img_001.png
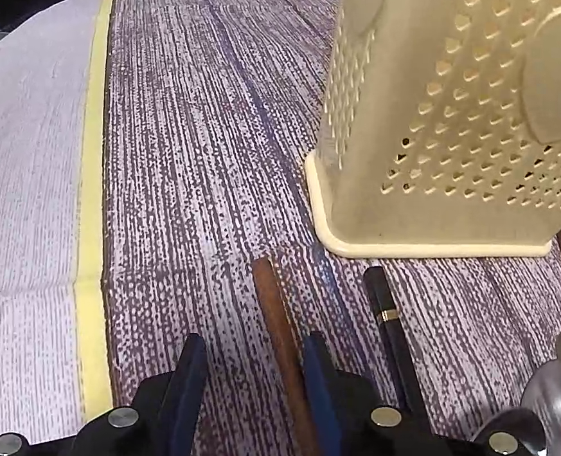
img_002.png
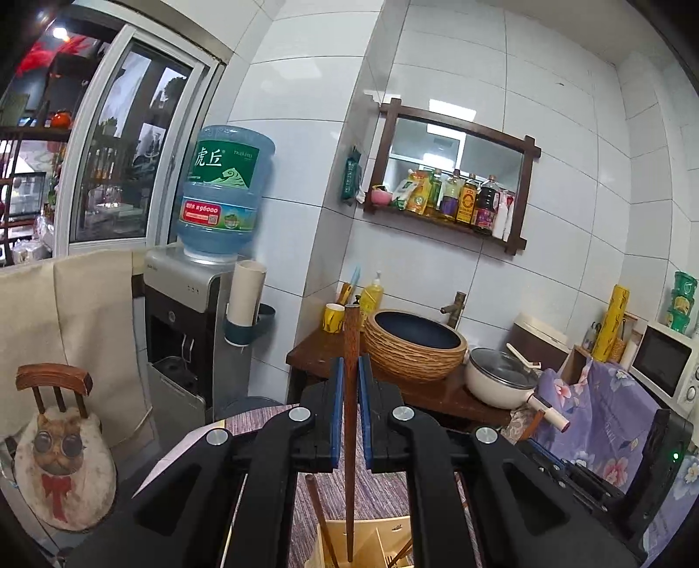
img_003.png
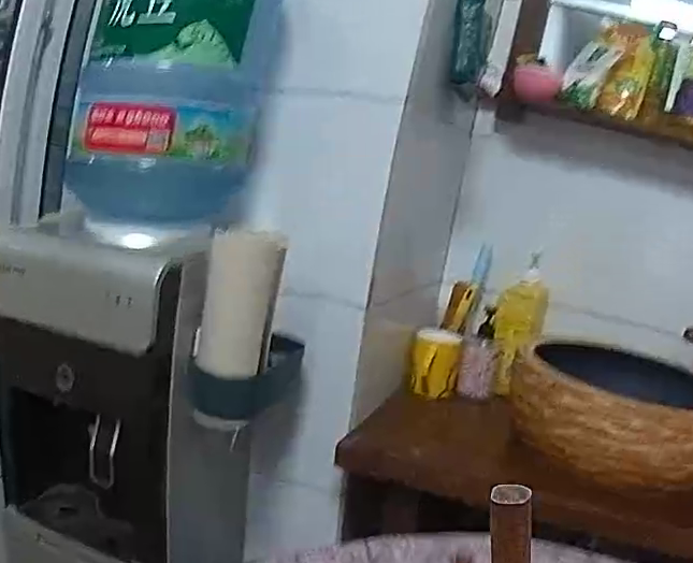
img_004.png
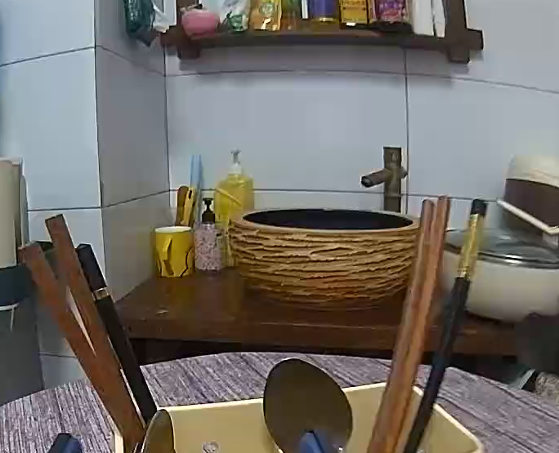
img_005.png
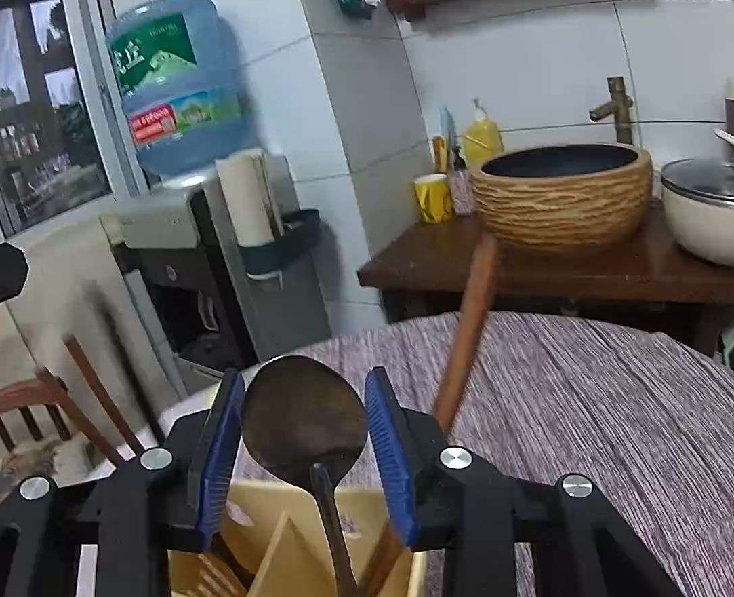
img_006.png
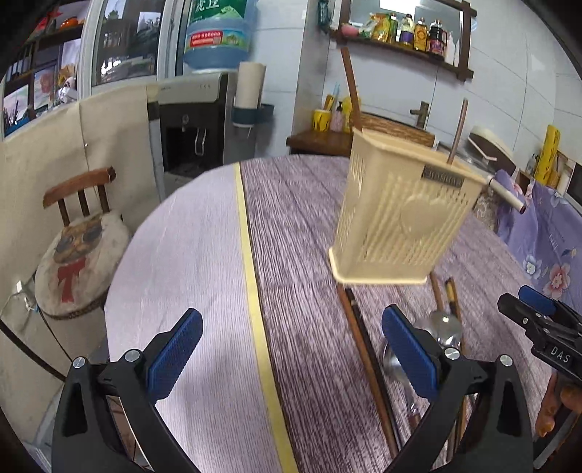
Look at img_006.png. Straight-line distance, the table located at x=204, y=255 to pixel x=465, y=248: 44.5cm.
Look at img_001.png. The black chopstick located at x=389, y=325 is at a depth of 13.9cm.
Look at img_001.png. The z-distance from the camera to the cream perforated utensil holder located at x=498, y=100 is 9.8cm.
